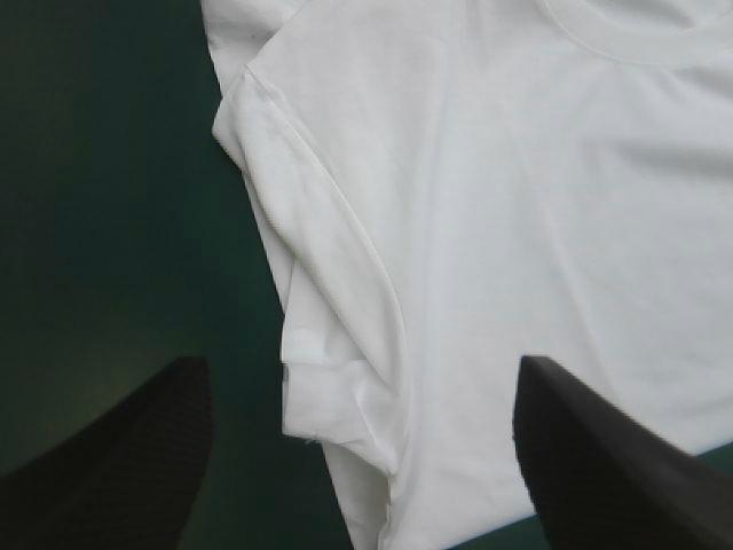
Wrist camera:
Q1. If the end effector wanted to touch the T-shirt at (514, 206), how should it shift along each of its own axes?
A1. right by 3.5 in, down by 0.9 in, forward by 8.3 in

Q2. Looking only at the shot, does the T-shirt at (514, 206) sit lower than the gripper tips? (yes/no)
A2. no

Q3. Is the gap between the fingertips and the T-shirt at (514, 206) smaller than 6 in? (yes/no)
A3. no

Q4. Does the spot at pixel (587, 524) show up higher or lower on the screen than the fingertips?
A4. lower

